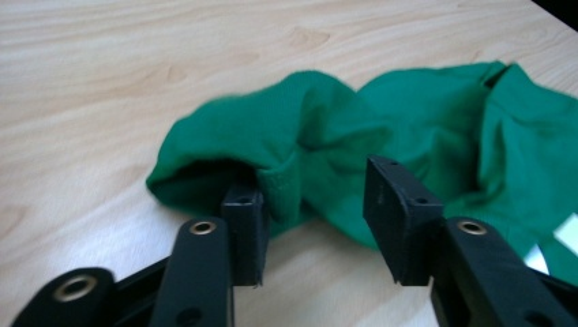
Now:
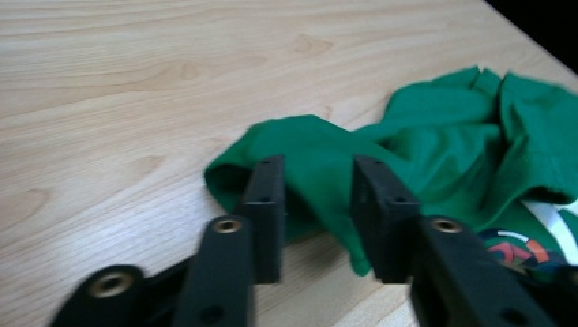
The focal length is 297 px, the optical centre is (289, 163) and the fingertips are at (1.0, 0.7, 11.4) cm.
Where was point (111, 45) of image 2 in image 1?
[95, 52]
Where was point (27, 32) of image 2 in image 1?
[9, 43]
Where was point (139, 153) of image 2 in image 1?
[122, 163]
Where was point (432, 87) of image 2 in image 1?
[436, 76]
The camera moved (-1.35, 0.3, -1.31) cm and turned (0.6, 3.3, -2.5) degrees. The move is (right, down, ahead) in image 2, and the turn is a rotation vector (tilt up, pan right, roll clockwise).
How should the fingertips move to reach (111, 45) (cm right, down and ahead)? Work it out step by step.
In image 1: (95, 52)
Lens distortion: small
Without the rotation = (95, 52) rotated by (-0.6, -3.3, 2.5) degrees = (76, 42)
Disparity in x = 76 − 111 = -35 px
Pixels from centre = 76 − 289 = -213 px
Depth = (focal length × move right − pixels from centre × move ahead) ÷ disparity = (297 × (-1.35) − (-213) × (-1.31)) ÷ (-35) = (-400.95 − 279.03) ÷ (-35) = -679.98 ÷ (-35) = 19.4 cm
Right of the camera ≈ -11.8 cm
Down from the camera ≈ -7.8 cm
From the fingertips = (right, down, depth) − fingertips = (-11.8, -7.8, 19.4) − (1.0, 0.7, 11.4) = (-12.8, -8.5, 8.0) cm
Would closing now pinch that exact spot? no
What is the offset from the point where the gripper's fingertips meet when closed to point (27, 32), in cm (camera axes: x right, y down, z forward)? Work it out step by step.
In image 1: (9, 43)
Lens distortion: small
Without the rotation = (9, 43) rotated by (-0.6, -3.3, 2.5) degrees = (-18, 27)
Disparity in x = -18 − 27 = -45 px
Pixels from centre = -18 − 289 = -307 px
Depth = (focal length × move right − pixels from centre × move ahead) ÷ disparity = (297 × (-1.35) − (-307) × (-1.31)) ÷ (-45) = (-400.95 − 402.17) ÷ (-45) = -803.12 ÷ (-45) = 17.8 cm
Right of the camera ≈ -15.8 cm
Down from the camera ≈ -8.0 cm
From the fingertips = (right, down, depth) − fingertips = (-15.8, -8.0, 17.8) − (1.0, 0.7, 11.4) = (-16.8, -8.7, 6.4) cm
Would closing now pinch that exact spot? no
